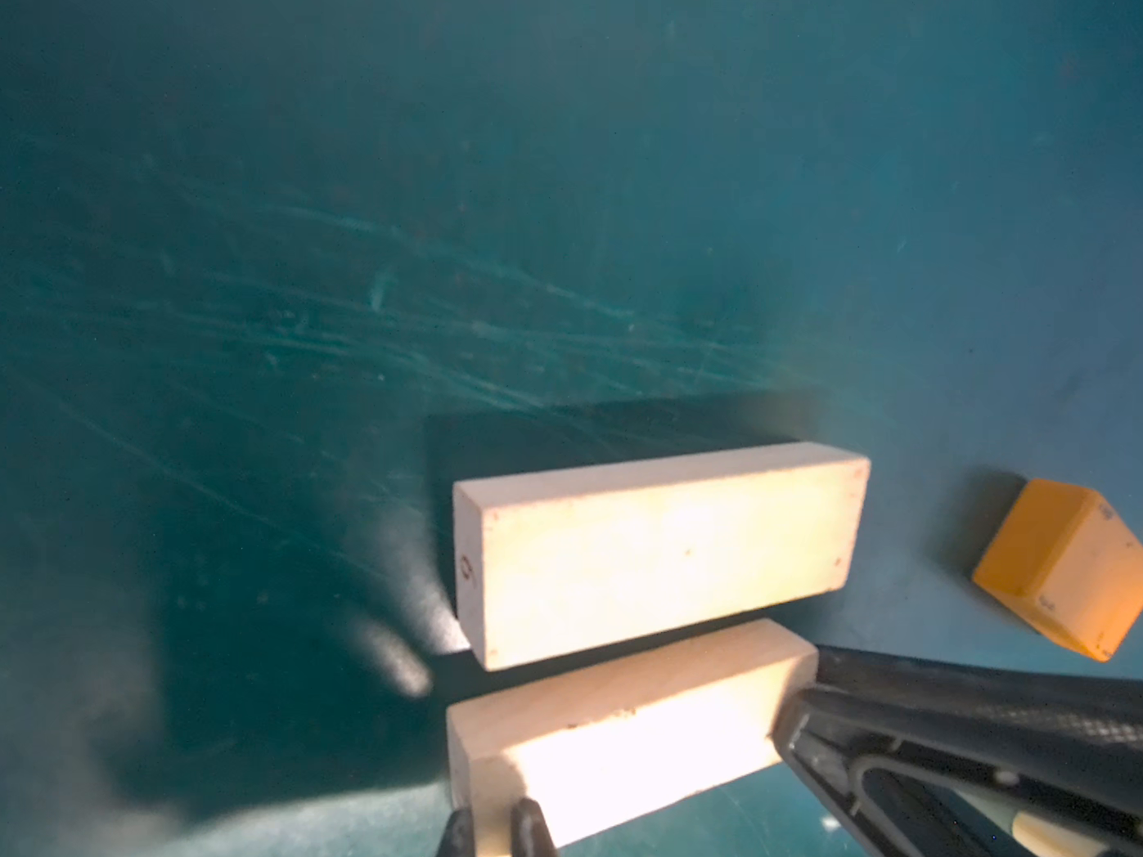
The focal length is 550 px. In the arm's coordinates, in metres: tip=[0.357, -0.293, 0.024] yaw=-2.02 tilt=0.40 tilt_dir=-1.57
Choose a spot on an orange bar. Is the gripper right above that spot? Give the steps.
Orange bar: at (1065, 567)
Where the gripper would land: (470, 769)
Gap right in the image ≈ 0.147 m
Gap up in the image ≈ 0.023 m
Image right, in the arm's axes = (cos(yaw), sin(yaw)) = (cos(-2.02), sin(-2.02)) = (-0.434, -0.901)
Image up, in the arm's axes = (-sin(yaw), cos(yaw)) = (0.901, -0.434)
Move = gap right × image right + gap up × image up = 0.147 × (-0.434, -0.901) + 0.023 × (0.901, -0.434) = (-0.043, -0.142) m
Goal = tip + move = (0.357, -0.293) + (-0.043, -0.142) = (0.314, -0.435) m
Length of the move = √((-0.043)² + (-0.142)²) = 0.148 m
Lined up (within 0.02 m)? 0.148 ≥ 0.02, so no
